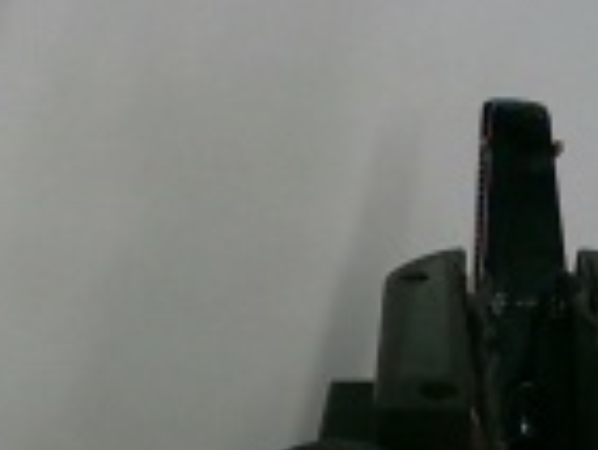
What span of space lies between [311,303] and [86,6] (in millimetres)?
86

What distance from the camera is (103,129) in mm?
206

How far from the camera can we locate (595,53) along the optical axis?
0.657 ft

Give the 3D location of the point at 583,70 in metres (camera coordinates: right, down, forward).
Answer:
(0.063, -0.034, 0.199)

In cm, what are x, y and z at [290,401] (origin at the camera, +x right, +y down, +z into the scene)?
(-0.1, 3.5, 18.1)

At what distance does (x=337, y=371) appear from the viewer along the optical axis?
182 mm

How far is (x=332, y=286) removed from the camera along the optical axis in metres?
0.189

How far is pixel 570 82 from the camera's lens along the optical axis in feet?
0.652

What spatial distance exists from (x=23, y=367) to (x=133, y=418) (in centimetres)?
2.5

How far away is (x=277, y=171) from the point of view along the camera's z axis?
199 mm

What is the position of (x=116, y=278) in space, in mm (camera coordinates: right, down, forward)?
(-36, 11, 194)

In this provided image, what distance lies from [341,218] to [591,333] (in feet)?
0.368

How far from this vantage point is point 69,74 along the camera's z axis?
0.212m

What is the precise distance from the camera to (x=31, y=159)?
8.09 inches

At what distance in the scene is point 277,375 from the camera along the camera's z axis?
18.4cm
